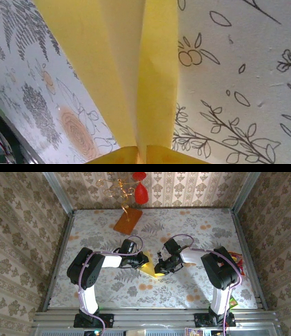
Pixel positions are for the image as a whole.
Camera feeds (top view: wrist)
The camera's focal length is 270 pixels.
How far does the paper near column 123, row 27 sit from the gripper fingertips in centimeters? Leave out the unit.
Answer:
4.6
